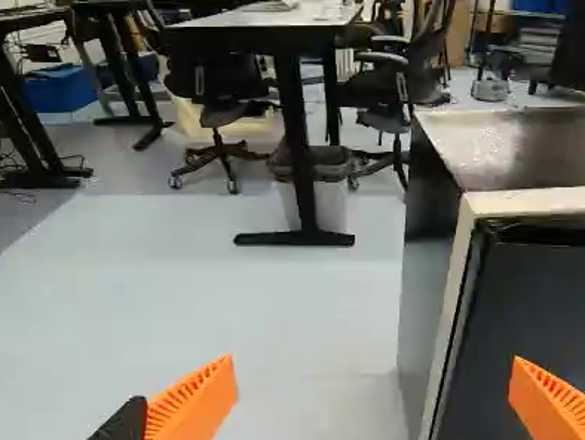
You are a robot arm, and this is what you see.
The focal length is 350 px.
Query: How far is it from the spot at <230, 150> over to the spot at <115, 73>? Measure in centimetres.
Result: 154.6
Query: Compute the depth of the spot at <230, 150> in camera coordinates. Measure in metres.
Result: 2.608
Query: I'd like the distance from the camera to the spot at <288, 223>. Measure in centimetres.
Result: 179.9
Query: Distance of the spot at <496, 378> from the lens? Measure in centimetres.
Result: 43.8
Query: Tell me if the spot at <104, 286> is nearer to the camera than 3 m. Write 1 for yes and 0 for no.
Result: 1
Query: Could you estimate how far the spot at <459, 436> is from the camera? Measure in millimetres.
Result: 527
